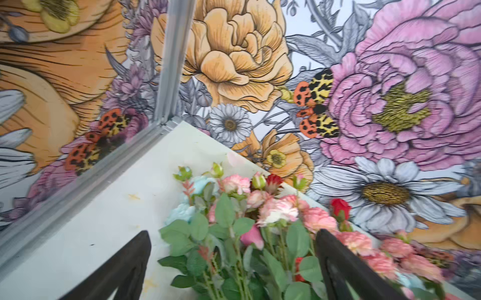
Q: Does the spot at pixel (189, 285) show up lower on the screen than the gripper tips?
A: Yes.
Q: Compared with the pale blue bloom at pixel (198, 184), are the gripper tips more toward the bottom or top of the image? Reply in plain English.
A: The gripper tips are nearer the bottom of the image than the pale blue bloom at pixel (198, 184).
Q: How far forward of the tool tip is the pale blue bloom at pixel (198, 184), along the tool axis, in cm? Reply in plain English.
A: Measured along the approach axis, the fingertips are short of the pale blue bloom at pixel (198, 184) by 19 cm.
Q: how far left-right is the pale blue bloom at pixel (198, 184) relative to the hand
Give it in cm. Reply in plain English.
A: The lateral move that lines the hand up with the pale blue bloom at pixel (198, 184) is 7 cm left.
